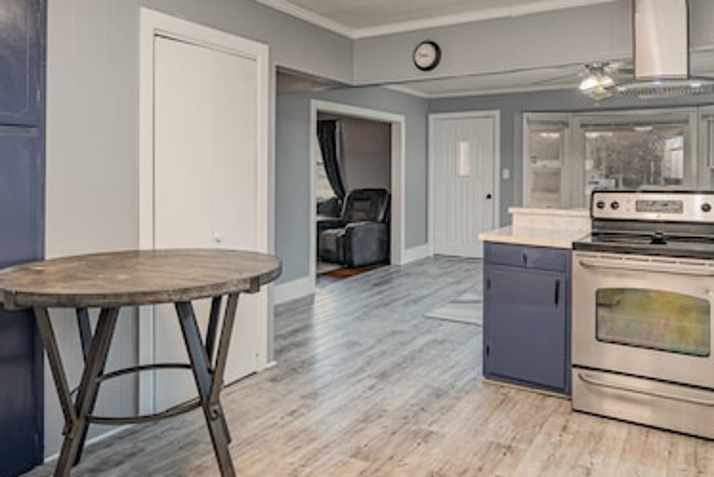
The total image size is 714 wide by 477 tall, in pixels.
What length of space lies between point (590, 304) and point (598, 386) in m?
0.42

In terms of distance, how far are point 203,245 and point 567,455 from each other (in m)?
2.11

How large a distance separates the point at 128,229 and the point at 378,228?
186 inches

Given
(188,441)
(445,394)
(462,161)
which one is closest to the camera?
(188,441)

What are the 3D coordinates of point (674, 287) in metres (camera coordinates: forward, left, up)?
(2.63, -1.55, -0.23)

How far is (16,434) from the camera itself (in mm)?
2377

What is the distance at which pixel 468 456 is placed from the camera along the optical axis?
2524mm

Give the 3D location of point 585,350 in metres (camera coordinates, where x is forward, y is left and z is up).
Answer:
(2.90, -1.21, -0.58)

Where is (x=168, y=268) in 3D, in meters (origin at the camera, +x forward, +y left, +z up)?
(2.06, 0.69, -0.10)

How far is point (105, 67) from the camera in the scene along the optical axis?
8.21ft

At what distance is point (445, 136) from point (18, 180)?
5990 millimetres

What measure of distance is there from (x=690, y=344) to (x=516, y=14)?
87.5 inches

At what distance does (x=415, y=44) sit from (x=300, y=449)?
2770mm

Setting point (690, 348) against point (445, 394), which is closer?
point (690, 348)

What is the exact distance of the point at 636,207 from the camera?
3.01m

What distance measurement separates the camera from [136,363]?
2.81 m

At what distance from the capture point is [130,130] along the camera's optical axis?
8.62ft

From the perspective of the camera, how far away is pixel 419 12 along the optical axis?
11.8 ft

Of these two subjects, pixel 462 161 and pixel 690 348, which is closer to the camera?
pixel 690 348

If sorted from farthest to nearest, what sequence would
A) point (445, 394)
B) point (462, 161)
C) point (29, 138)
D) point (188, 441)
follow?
point (462, 161) > point (445, 394) > point (188, 441) > point (29, 138)

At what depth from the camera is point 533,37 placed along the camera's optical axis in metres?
3.40

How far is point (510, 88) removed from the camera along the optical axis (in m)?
6.72

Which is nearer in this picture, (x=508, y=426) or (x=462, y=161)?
(x=508, y=426)
